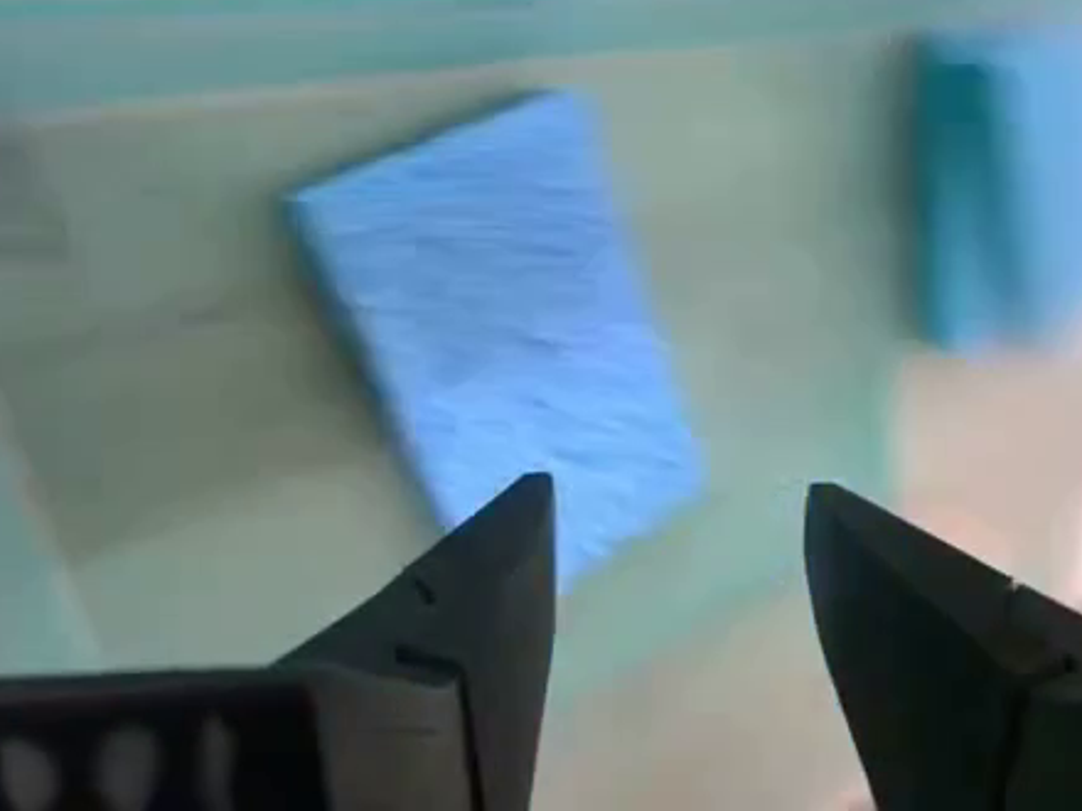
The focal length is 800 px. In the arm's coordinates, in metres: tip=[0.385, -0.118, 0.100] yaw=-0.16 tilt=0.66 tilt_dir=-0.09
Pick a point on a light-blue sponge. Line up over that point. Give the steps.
Light-blue sponge: at (495, 330)
Where the gripper would land: (471, 393)
Gap right in the picture ~ 0.006 m
Gap up in the picture ~ 0.011 m
Picture right, in the arm's axes = (cos(yaw), sin(yaw)) = (cos(-0.16), sin(-0.16)) = (0.987, -0.159)
Picture up, in the arm's axes = (-sin(yaw), cos(yaw)) = (0.159, 0.987)
Move = gap right * picture right + gap up * picture up = 0.006 * (0.987, -0.159) + 0.011 * (0.159, 0.987) = (0.008, 0.010) m
Goal = tip + move = (0.385, -0.118) + (0.008, 0.010) = (0.393, -0.108) m
Length of the move = sqrt(0.008**2 + 0.010**2) = 0.013 m
Lined up before the move (within 0.02 m)? 0.013 < 0.02, so yes
